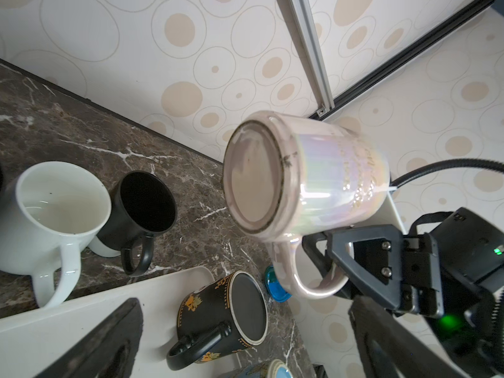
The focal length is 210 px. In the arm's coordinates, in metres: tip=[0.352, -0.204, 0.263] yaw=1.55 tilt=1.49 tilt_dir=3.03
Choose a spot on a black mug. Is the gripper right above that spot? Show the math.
Black mug: pixel (221, 317)
Going straight down, the gripper lands: below the picture
Error right in the picture ≈ 0.150 m
Error up in the picture ≈ 0.107 m
Picture right, in the arm's axes = (cos(yaw), sin(yaw)) = (cos(1.55), sin(1.55)) = (0.021, 1.000)
Picture up, in the arm's axes = (-sin(yaw), cos(yaw)) = (-1.000, 0.021)
Move = error right × picture right + error up × picture up = 0.150 × (0.021, 1.000) + 0.107 × (-1.000, 0.021) = (-0.104, 0.152) m
Target = tip + move = (0.352, -0.204) + (-0.104, 0.152) = (0.248, -0.052) m
Distance to move = √((-0.104)² + 0.152²) = 0.184 m
Lined up (within 0.02 m)? 0.184 ≥ 0.02, so no
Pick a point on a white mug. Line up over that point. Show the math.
White mug: pixel (47, 234)
Going straight down, the gripper lands: below the picture
Error right in the picture ≈ -0.075 m
Error up in the picture ≈ 0.088 m
Picture right, in the arm's axes = (cos(yaw), sin(yaw)) = (cos(1.55), sin(1.55)) = (0.021, 1.000)
Picture up, in the arm's axes = (-sin(yaw), cos(yaw)) = (-1.000, 0.021)
Move = error right × picture right + error up × picture up = -0.075 × (0.021, 1.000) + 0.088 × (-1.000, 0.021) = (-0.090, -0.073) m
Target = tip + move = (0.352, -0.204) + (-0.090, -0.073) = (0.262, -0.277) m
Distance to move = √((-0.090)² + (-0.073)²) = 0.116 m
Already lined up (within 0.02 m)? 0.116 ≥ 0.02, so no
